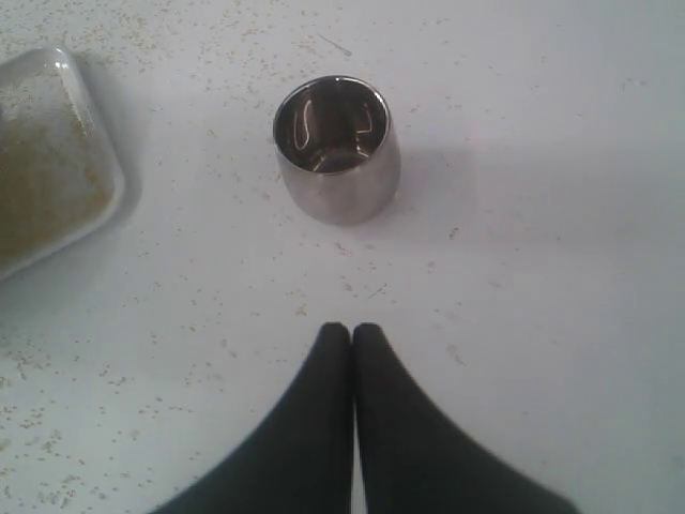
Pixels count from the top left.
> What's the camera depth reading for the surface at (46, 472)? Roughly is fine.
around 32 centimetres
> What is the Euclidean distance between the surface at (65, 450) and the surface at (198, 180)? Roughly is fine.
around 20 centimetres
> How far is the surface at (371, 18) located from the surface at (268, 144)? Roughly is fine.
around 15 centimetres
